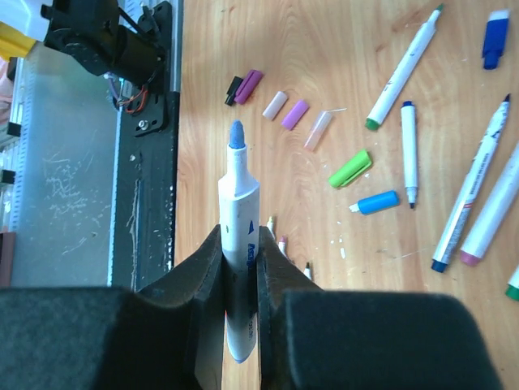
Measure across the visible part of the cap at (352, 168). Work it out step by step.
Actual size: about 4.0 cm
Edges: (333, 186), (368, 155)
Apparent size = sqrt((368 - 333)^2 + (186 - 155)^2) = 47 px
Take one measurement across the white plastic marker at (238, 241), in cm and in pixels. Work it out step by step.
Actual size: about 1.2 cm
Edges: (221, 241), (258, 241)
Apparent size = 258 - 221 = 37 px
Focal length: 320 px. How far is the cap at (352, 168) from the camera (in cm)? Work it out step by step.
Depth = focal length * actual size / apparent size = 320 * 4.0 / 47 = 27.2 cm
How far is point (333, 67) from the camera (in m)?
0.305
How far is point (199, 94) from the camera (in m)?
0.406
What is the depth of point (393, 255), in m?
0.252
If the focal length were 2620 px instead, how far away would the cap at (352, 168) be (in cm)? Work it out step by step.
Depth = focal length * actual size / apparent size = 2620 * 4.0 / 47 = 223.0 cm
